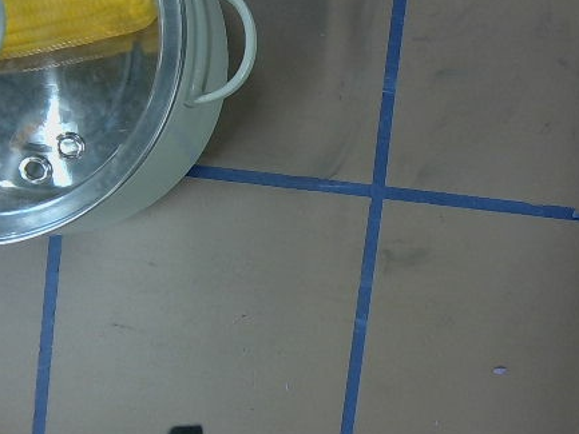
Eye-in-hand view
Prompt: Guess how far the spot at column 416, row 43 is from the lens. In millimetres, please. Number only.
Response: 461

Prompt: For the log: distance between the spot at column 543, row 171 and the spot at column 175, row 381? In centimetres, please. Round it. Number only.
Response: 33

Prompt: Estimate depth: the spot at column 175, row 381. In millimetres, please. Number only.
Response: 504

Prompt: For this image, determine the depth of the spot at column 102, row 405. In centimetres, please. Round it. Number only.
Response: 51

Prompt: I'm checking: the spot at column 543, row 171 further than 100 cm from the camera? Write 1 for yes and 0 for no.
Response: 0

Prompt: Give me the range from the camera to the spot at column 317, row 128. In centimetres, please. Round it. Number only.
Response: 47

